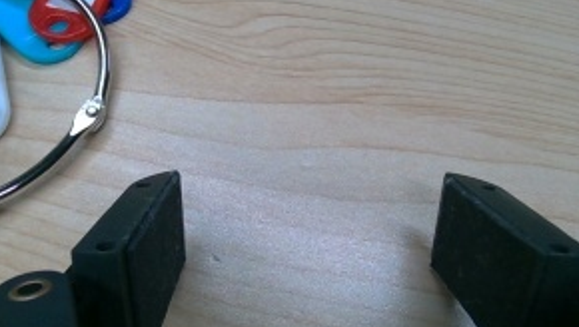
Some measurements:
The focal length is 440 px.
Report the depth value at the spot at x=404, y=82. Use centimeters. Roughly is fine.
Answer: 14 cm
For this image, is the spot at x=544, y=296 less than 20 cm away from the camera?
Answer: yep
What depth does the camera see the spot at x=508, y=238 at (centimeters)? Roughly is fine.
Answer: 7 cm
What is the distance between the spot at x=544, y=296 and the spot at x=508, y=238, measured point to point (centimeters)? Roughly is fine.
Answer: 1 cm
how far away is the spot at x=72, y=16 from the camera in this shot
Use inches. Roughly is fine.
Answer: 6 in
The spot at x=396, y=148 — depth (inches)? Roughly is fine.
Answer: 5 in
